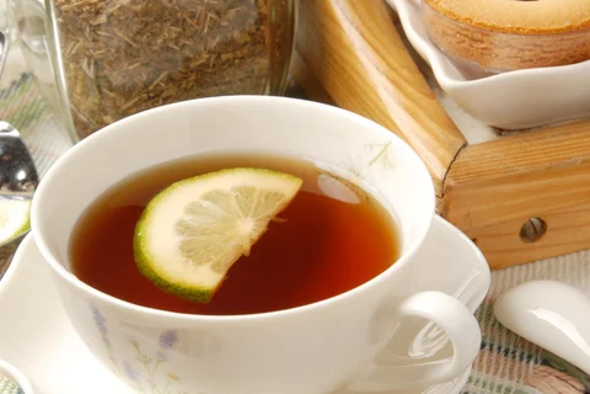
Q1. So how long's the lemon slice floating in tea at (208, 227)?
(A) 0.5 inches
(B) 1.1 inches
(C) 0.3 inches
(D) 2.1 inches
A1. D

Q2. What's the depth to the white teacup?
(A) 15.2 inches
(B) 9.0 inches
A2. A

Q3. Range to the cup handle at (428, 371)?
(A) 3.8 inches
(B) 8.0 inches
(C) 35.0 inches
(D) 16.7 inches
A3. D

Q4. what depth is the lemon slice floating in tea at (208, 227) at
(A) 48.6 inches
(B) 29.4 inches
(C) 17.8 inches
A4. C

